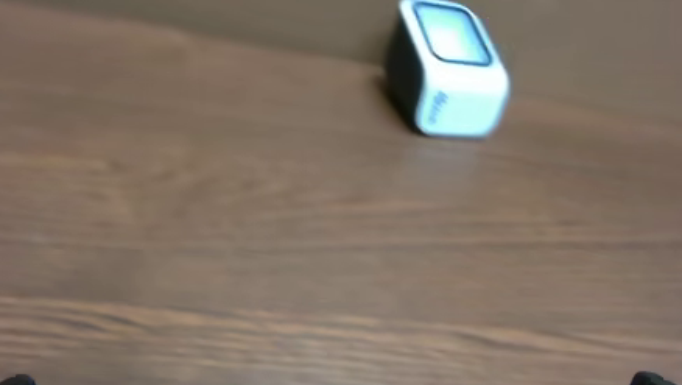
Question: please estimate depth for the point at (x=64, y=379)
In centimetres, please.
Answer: Around 21.2 cm.

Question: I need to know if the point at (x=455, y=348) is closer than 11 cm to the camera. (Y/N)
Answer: N.

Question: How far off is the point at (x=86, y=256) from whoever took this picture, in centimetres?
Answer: Around 27.0 cm.

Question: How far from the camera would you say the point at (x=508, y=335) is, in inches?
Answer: Around 12.0 in.

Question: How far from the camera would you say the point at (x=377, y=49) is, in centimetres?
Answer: Around 59.5 cm.

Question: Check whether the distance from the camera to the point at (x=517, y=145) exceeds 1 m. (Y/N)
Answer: N.

